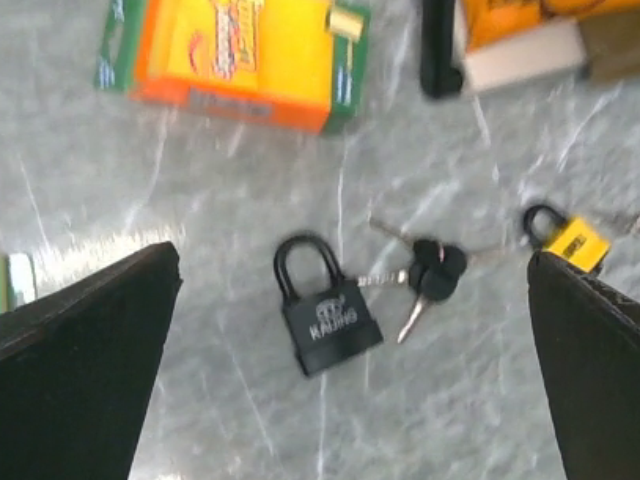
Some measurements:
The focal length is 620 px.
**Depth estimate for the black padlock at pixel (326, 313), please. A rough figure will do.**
about 40 centimeters

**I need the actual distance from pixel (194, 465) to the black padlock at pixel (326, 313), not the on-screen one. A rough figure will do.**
about 12 centimeters

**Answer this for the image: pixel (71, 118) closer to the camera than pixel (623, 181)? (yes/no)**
yes

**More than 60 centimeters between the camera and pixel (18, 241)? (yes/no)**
no

